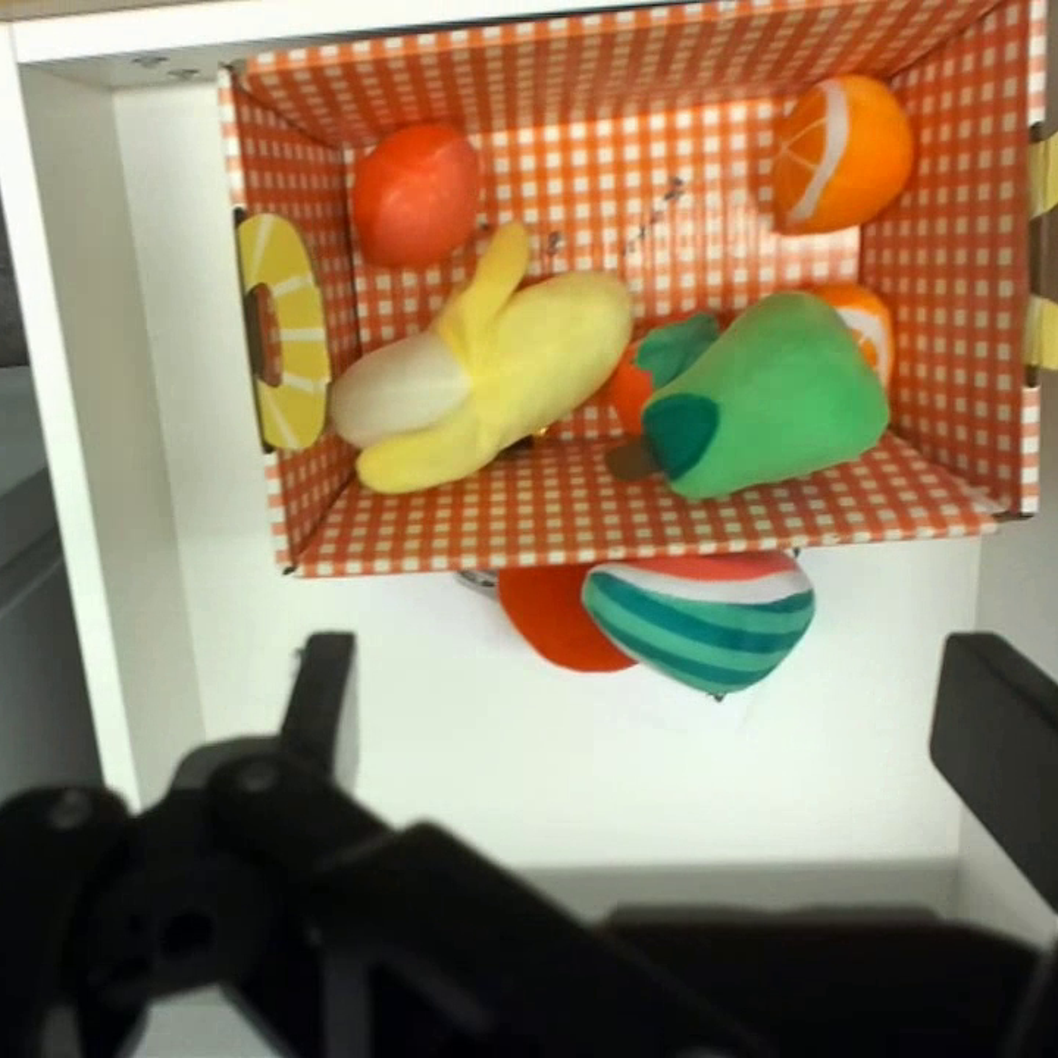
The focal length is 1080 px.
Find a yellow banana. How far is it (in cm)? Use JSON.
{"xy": [541, 351], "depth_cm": 40.9}
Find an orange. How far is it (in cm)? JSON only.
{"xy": [850, 153], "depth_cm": 39.0}
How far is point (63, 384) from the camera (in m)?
0.400
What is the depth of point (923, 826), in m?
0.527
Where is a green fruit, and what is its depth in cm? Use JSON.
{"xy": [788, 397], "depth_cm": 36.4}
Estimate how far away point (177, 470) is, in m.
0.503
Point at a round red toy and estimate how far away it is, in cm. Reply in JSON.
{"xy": [419, 196], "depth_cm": 40.8}
